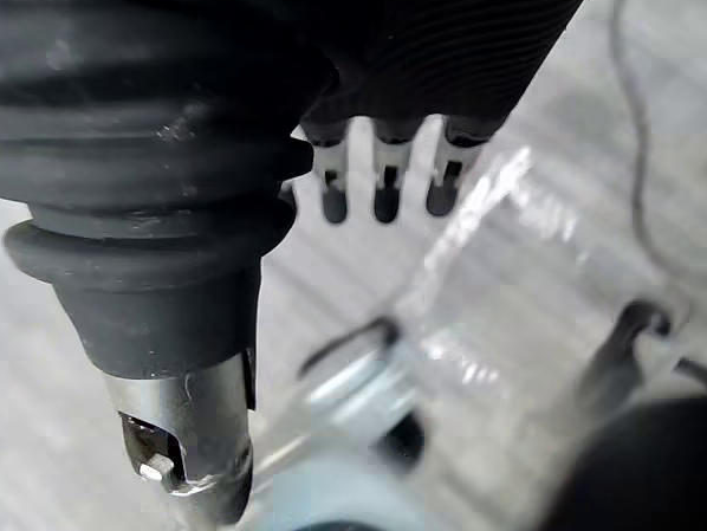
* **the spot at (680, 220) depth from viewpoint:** 54.9 centimetres
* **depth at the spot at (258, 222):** 6.2 centimetres
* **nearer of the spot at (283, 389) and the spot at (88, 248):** the spot at (88, 248)
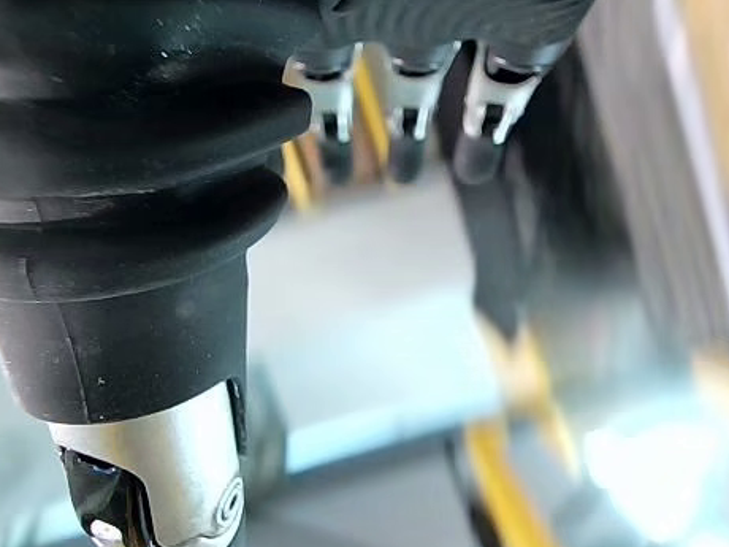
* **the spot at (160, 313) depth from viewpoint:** 7.1 centimetres
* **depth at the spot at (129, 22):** 4.5 centimetres
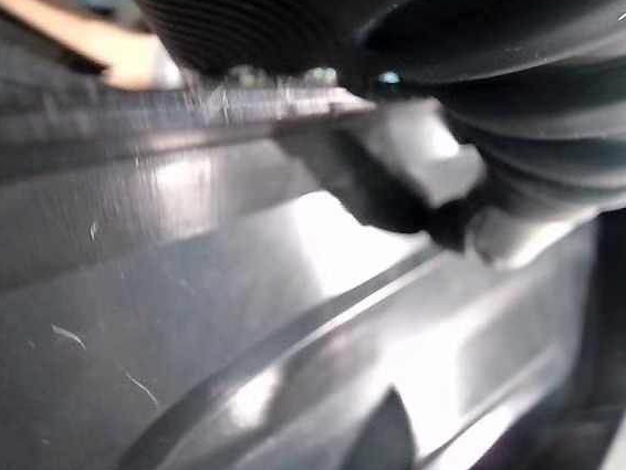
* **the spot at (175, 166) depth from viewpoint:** 7.1 centimetres
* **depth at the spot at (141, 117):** 6.5 centimetres
